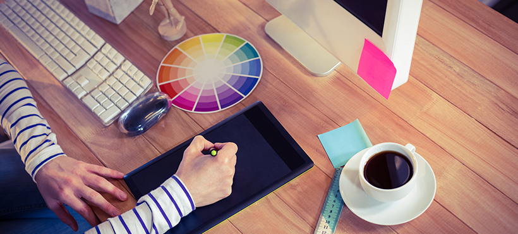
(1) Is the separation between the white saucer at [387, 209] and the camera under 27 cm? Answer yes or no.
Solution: no
